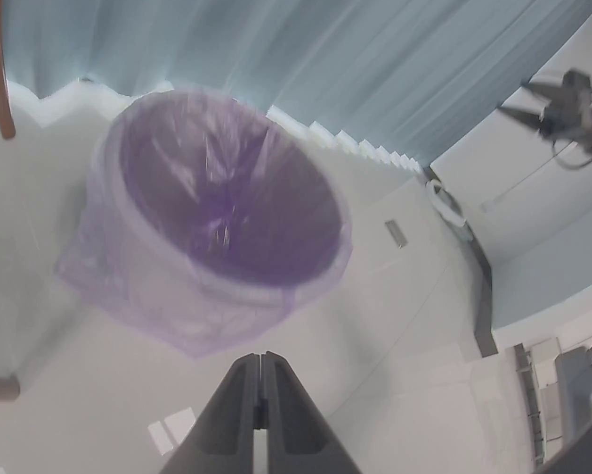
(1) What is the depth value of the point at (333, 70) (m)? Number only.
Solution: 0.70
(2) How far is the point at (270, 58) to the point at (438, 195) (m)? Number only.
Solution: 1.64
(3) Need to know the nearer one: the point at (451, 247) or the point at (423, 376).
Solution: point at (423, 376)
